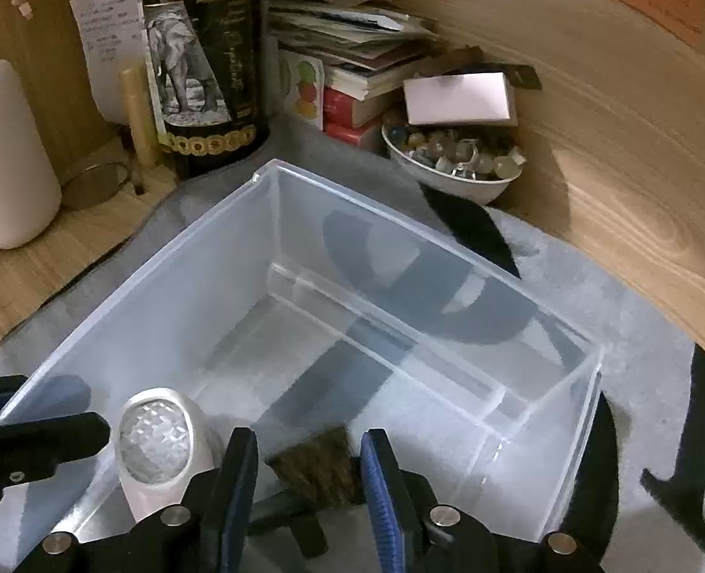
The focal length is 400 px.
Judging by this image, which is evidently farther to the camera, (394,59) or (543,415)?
(394,59)

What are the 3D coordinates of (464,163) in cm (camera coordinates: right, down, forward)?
(7.6, -8.3, 25.1)

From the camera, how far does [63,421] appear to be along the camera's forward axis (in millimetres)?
95

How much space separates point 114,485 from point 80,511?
0.023 m

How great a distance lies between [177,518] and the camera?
0.216 feet

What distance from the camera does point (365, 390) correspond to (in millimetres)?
185

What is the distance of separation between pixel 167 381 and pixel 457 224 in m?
0.202

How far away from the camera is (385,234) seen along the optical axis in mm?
159

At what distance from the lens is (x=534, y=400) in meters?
0.164

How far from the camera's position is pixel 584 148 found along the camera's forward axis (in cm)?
26.8

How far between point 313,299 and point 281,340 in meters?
0.028

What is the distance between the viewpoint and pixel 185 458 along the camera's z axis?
0.118m

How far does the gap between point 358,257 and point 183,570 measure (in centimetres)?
14.2

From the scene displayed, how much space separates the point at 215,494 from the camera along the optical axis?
0.253 ft

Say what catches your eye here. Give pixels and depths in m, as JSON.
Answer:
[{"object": "brush", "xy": [317, 473], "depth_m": 0.136}]

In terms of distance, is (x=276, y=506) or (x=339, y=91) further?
(x=339, y=91)

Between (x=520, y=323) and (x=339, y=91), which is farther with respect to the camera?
(x=339, y=91)

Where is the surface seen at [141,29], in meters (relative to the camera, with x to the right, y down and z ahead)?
(-0.157, -0.217, 0.236)
